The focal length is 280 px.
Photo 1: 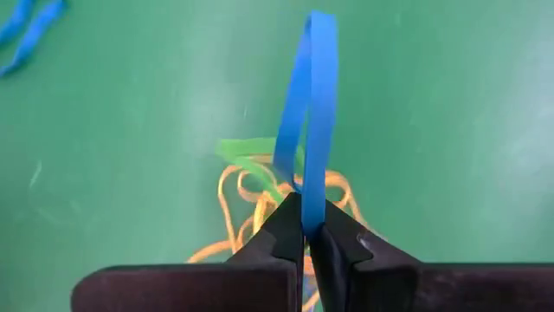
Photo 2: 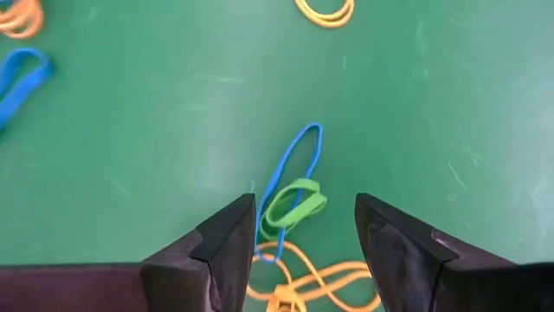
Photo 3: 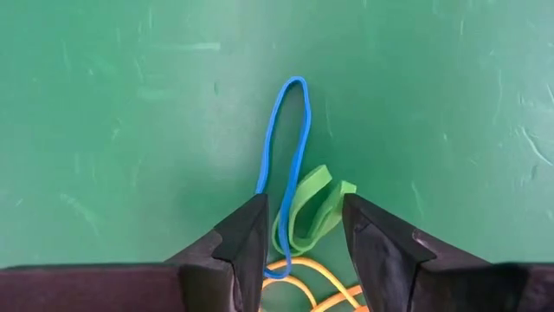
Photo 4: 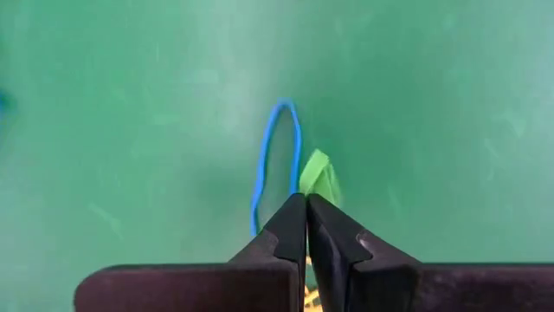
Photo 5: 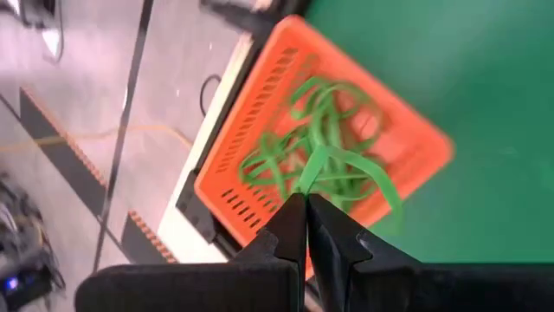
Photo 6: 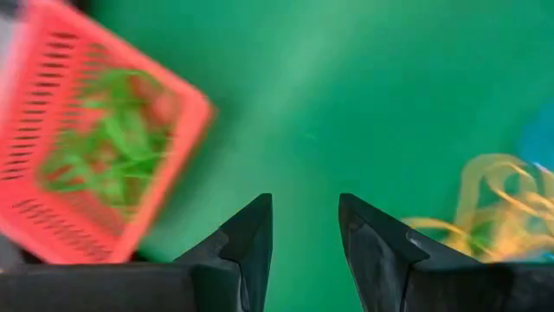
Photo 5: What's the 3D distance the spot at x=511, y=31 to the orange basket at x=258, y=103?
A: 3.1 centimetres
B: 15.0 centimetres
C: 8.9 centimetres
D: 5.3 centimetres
B
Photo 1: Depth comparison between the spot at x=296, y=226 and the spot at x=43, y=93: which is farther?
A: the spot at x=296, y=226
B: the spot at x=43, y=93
B
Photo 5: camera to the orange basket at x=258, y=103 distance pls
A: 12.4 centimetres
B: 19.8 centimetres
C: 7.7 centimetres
B
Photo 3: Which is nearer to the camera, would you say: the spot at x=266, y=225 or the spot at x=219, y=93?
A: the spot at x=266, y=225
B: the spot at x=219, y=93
A
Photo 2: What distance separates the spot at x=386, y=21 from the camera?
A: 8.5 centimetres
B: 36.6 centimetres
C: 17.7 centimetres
C
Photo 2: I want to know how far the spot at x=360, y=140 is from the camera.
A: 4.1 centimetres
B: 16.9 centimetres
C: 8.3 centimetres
B
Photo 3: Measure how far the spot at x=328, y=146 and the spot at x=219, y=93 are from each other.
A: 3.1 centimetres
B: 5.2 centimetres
B
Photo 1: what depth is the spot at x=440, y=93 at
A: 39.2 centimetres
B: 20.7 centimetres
B
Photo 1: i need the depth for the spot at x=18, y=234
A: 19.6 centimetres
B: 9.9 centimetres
A
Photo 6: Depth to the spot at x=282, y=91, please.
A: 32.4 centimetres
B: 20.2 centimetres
B
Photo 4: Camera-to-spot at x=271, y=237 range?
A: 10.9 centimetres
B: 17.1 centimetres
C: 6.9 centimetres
C
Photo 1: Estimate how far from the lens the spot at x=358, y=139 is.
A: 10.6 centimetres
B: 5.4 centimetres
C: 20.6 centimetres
C
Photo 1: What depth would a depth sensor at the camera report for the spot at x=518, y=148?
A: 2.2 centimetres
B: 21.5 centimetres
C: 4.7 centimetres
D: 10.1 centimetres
B
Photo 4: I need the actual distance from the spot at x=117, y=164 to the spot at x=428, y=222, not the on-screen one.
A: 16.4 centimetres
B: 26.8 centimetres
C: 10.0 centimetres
A
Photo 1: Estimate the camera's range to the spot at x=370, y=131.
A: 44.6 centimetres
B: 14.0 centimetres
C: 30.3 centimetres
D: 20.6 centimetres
D
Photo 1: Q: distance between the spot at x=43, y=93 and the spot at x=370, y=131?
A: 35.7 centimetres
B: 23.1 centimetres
B
